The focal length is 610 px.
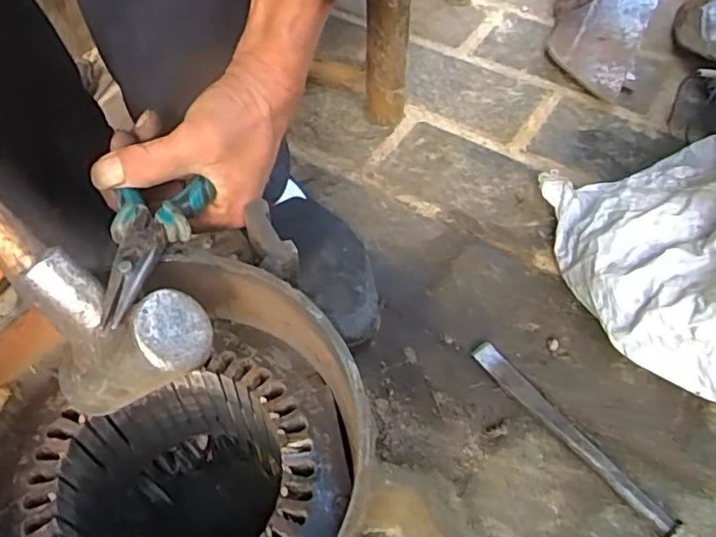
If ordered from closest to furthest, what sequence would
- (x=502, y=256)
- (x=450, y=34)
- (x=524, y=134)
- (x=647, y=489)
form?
(x=647, y=489), (x=502, y=256), (x=524, y=134), (x=450, y=34)

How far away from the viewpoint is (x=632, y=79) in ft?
2.461

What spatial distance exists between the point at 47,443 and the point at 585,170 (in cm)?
57.7

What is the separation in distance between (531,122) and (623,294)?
30.2 centimetres

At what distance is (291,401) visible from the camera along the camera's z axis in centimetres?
34.0

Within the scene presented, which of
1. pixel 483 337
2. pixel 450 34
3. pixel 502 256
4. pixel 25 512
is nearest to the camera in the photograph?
pixel 25 512

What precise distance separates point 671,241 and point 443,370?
0.701ft

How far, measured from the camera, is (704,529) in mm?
456

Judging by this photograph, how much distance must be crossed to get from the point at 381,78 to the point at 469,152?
0.428 ft

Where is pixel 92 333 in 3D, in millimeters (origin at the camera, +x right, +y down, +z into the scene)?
(-124, 30, 282)

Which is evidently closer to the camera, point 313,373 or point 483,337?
point 313,373

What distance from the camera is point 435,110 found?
2.424ft

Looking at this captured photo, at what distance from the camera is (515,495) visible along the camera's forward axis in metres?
0.477

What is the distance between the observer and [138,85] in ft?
1.324

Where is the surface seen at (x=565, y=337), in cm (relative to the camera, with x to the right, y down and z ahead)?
(18.6, 6.2, 55.2)

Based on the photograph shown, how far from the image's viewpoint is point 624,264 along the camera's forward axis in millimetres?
506

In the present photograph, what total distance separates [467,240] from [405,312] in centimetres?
11.1

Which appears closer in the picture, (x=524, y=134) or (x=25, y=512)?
(x=25, y=512)

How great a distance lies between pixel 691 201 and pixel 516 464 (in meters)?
0.259

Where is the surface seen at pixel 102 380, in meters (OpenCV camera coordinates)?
(-0.121, 0.053, 0.285)

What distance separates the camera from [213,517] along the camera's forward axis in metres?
0.502

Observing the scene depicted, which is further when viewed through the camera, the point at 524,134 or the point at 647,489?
the point at 524,134

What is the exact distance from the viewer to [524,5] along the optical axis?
86.9cm
